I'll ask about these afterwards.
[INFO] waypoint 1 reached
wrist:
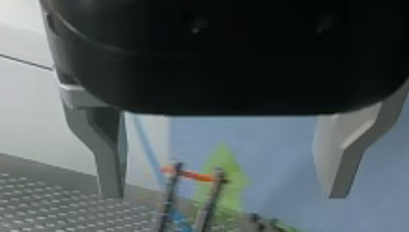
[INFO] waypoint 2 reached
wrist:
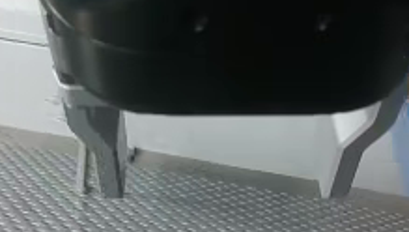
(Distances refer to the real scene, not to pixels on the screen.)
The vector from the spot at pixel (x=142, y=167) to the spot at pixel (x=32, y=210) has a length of 185 mm.
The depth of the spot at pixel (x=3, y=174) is 643 mm.
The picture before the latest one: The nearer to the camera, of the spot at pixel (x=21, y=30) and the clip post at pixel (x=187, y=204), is the clip post at pixel (x=187, y=204).
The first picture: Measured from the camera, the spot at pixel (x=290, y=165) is 1032 mm away.
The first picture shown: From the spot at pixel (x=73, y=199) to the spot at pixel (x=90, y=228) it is 69 mm.
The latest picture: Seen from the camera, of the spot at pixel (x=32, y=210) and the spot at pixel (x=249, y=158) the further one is the spot at pixel (x=249, y=158).
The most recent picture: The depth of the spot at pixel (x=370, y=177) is 1175 mm.
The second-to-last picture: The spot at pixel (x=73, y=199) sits 622 mm from the camera.
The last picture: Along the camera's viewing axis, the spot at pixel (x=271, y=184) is 734 mm out.
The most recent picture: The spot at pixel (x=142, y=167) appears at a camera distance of 726 mm.
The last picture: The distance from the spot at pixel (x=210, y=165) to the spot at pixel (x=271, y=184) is 88 mm.
